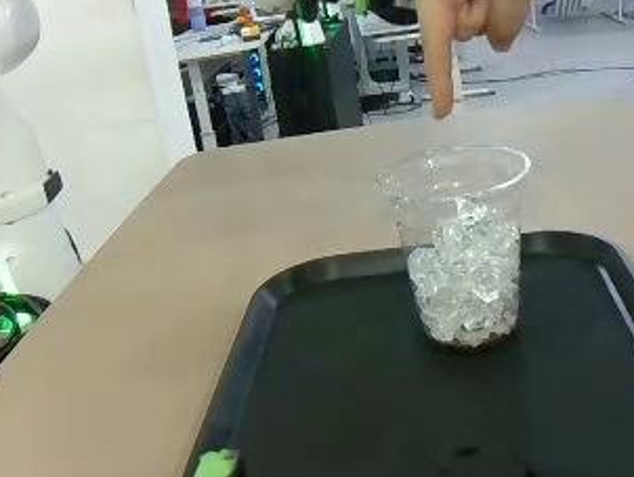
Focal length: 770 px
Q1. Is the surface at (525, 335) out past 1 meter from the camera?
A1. no

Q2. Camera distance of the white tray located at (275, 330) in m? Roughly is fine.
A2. not visible

